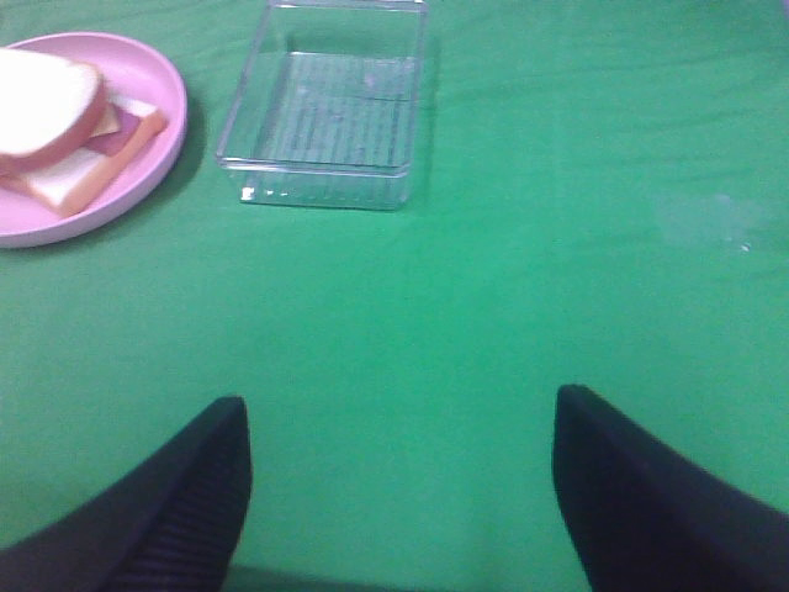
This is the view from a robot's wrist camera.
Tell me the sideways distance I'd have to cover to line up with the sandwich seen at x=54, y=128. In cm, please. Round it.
left 22
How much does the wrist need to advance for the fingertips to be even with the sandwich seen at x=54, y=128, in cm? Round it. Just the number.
33
